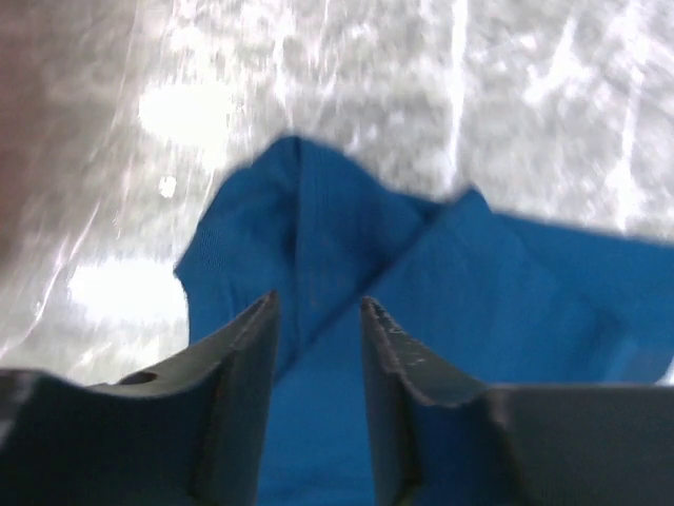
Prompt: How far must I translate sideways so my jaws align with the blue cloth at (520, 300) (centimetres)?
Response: 11.6 centimetres right.

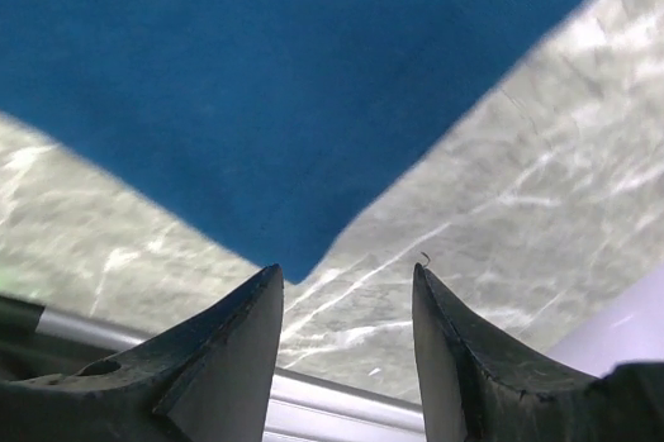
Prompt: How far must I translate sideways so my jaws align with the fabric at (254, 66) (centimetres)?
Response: 2.6 centimetres left.

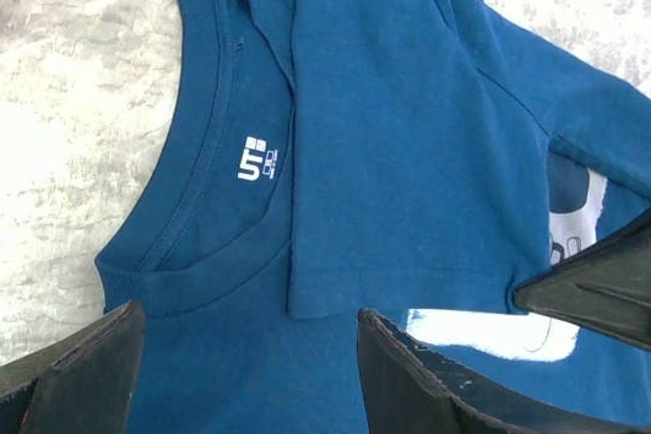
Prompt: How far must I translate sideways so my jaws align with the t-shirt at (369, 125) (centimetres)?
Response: 6.1 centimetres right.

